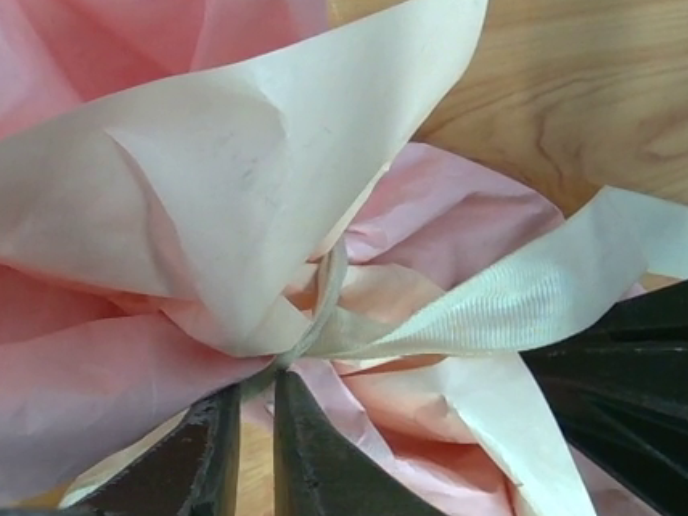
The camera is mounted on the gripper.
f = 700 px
Range to point [404, 272]?
1) 4 in
2) 10 in
3) 6 in
-> 3
point [380, 291] or point [272, 251] nearer to camera
1) point [380, 291]
2) point [272, 251]
-> 2
What's the distance between point [404, 272] and point [311, 471]?
1) 6 in
2) 2 in
3) 3 in
-> 3
How far from the camera would you say point [497, 7] is?
1) 8 in
2) 13 in
3) 23 in
4) 40 in
-> 1
